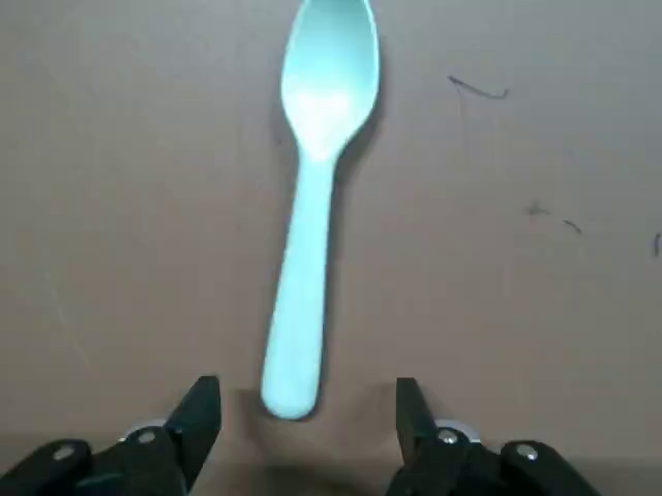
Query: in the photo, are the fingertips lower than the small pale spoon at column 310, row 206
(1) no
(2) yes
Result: 2
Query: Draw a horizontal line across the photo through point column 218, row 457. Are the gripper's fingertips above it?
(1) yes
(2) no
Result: 1
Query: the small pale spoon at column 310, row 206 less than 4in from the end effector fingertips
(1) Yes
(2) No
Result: 1
